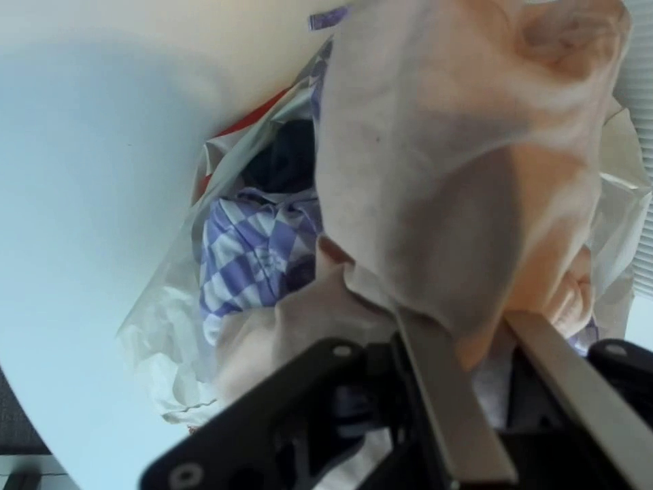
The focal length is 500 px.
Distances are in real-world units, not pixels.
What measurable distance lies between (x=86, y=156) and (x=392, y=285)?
0.819 ft

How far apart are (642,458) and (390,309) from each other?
0.066 m

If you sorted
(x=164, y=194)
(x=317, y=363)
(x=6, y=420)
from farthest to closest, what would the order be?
(x=6, y=420), (x=164, y=194), (x=317, y=363)

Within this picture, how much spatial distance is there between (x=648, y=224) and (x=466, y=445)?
0.328 meters

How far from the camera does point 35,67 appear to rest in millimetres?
286

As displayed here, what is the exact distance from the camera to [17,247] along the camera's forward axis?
311mm

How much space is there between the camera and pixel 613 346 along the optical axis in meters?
0.119

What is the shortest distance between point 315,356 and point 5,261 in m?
0.275

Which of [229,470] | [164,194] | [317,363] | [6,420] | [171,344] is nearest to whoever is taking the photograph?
[229,470]

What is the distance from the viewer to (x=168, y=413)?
28.7 cm

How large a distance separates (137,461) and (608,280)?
344 mm

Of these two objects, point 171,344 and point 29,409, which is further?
point 29,409

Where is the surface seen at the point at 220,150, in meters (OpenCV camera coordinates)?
(-0.065, -0.058, 0.313)

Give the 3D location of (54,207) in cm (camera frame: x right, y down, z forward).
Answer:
(-16.3, -2.2, 31.0)

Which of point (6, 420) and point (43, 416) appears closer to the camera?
point (43, 416)

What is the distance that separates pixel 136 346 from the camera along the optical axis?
0.930ft

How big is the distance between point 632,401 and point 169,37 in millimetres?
292

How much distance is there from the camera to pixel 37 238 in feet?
1.025

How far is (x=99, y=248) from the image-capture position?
1.057ft

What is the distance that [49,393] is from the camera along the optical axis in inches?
13.47

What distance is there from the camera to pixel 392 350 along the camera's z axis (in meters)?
0.123

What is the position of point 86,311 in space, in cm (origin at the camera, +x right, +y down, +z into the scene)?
(-15.5, 4.3, 33.1)

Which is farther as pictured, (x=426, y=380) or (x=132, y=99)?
(x=132, y=99)
